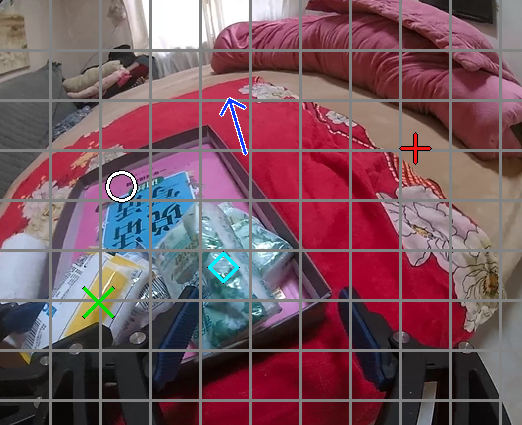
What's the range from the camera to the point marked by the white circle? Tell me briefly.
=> Approximately 290 mm.
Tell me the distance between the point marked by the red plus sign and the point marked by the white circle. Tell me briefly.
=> They're about 430 mm apart.
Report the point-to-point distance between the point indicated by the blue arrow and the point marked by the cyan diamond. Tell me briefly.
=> That's roughly 532 mm.
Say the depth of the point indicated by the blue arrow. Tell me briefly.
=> I'd say 541 mm.
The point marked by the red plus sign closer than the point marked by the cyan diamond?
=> No
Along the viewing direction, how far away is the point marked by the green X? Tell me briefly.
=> The point marked by the green X sits about 115 mm away.
